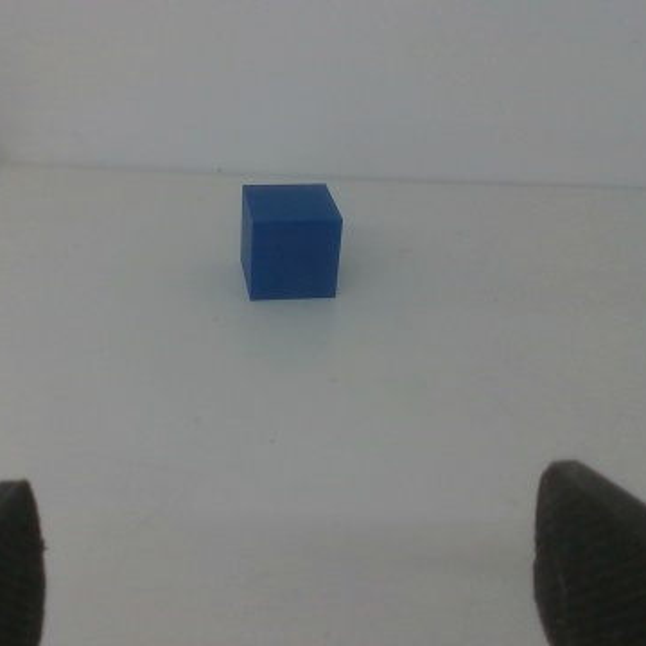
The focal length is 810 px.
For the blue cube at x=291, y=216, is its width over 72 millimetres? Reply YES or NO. NO
